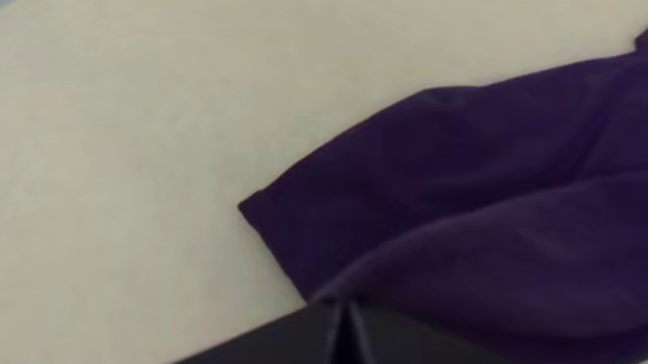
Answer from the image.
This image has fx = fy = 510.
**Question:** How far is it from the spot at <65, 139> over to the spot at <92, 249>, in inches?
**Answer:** 3.4

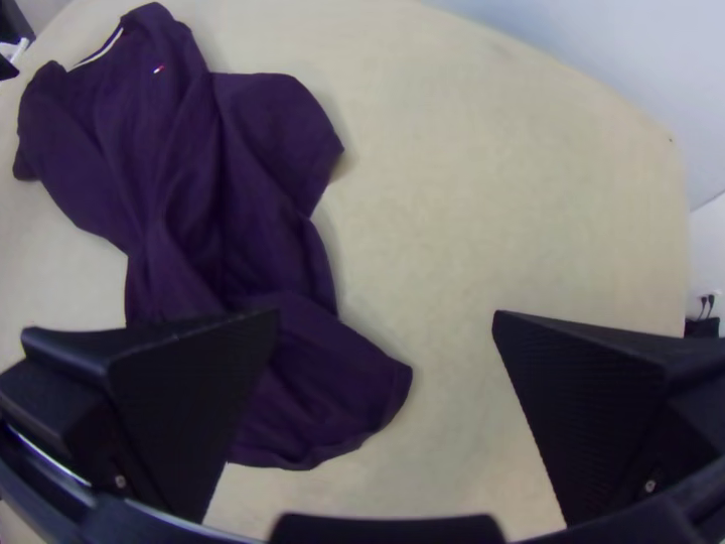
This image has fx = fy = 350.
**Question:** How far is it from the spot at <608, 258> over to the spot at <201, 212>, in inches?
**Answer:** 14.4

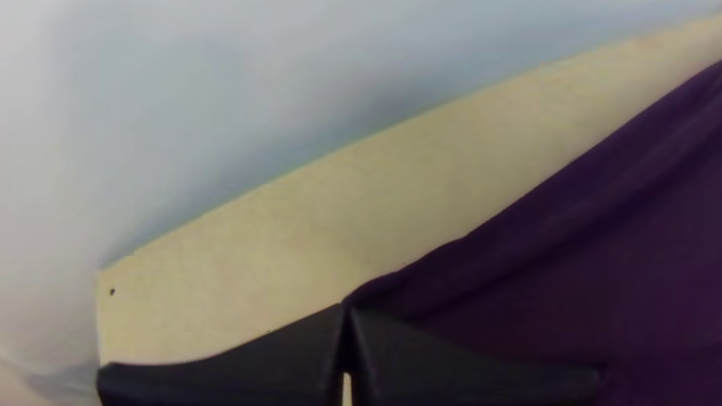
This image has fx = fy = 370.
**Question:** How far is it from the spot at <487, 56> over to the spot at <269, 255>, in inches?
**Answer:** 9.5

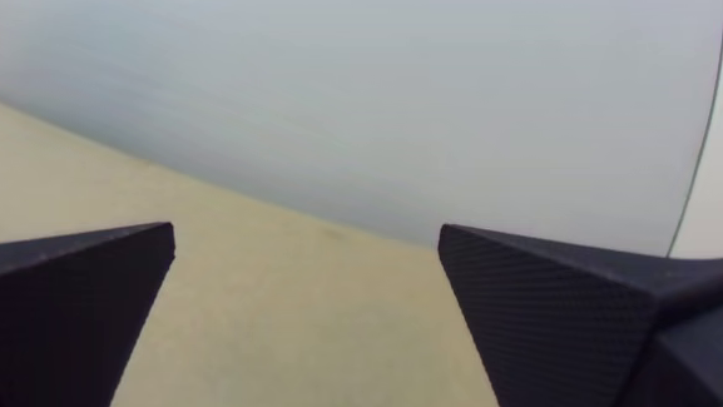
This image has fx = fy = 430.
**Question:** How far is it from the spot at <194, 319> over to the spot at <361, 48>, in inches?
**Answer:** 16.5

